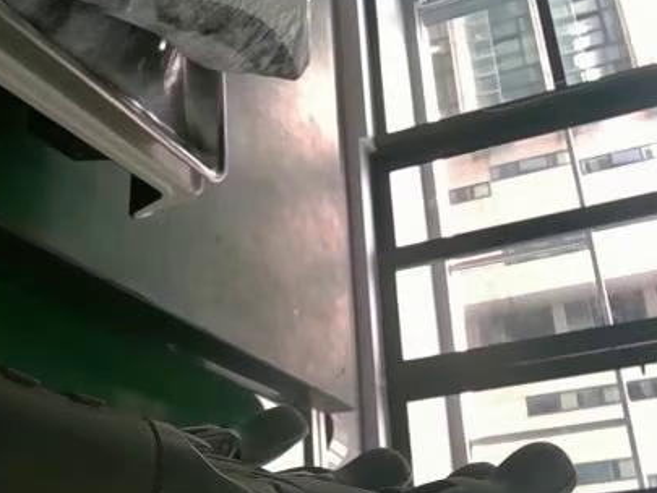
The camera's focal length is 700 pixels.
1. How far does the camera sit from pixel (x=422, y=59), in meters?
Seen from the camera, pixel (x=422, y=59) lies at a depth of 3.49 metres.
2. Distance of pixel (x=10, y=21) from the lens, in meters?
The distance between the lens and pixel (x=10, y=21) is 0.27 metres.
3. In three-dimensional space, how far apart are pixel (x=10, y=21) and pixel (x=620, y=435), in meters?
The segment joining pixel (x=10, y=21) and pixel (x=620, y=435) has a length of 2.73 metres.
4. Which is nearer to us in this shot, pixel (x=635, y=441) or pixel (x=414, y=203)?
Between pixel (x=635, y=441) and pixel (x=414, y=203), the one more in the foreground is pixel (x=635, y=441).
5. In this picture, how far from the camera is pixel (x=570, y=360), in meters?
From the viewpoint of this photo, pixel (x=570, y=360) is 2.71 metres away.
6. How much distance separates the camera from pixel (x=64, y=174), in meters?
The distance from the camera to pixel (x=64, y=174) is 0.40 metres.
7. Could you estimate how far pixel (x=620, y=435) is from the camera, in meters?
The distance from the camera to pixel (x=620, y=435) comes out to 2.56 metres.
